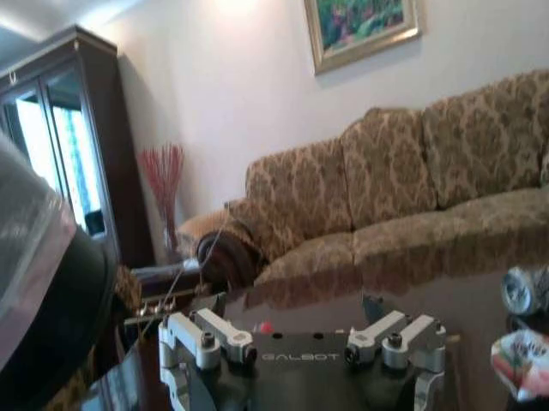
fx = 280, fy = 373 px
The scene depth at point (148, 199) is 273 cm.
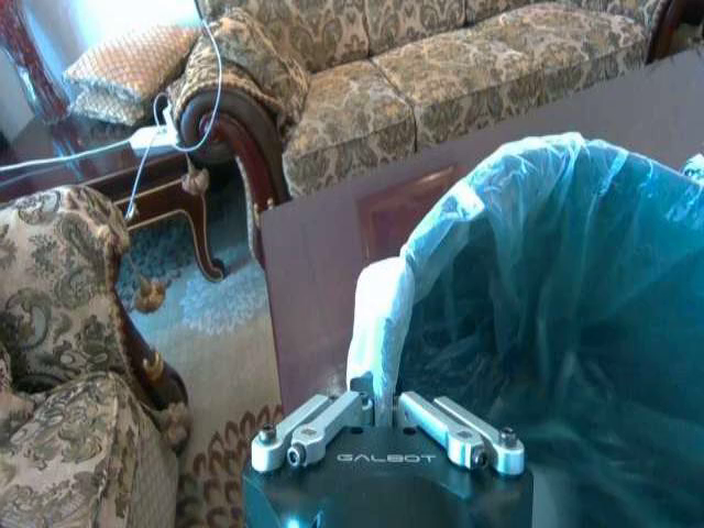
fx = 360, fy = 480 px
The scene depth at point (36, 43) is 172 cm.
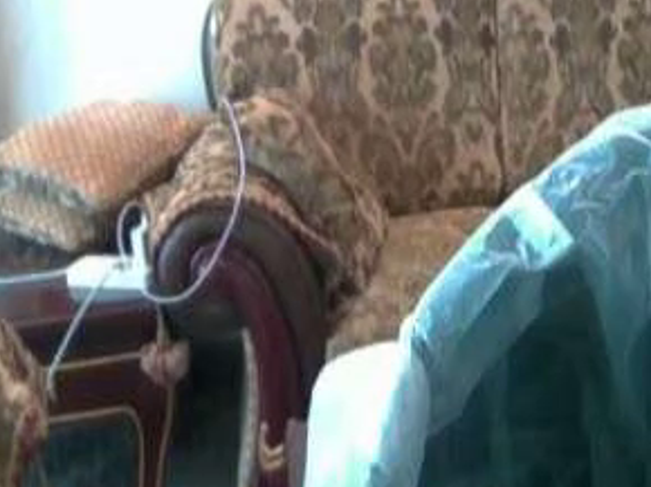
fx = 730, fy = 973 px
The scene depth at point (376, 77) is 193 cm.
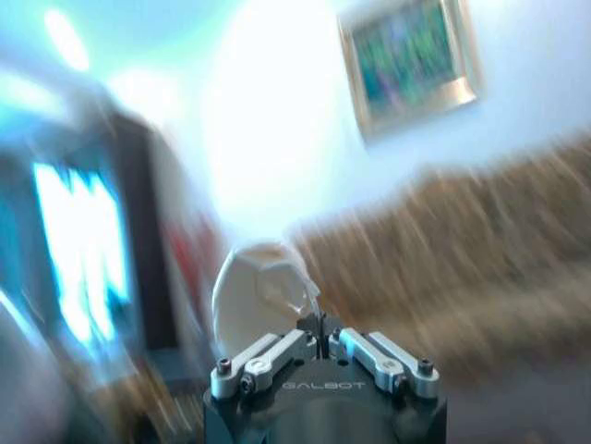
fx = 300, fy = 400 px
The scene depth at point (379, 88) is 158 cm.
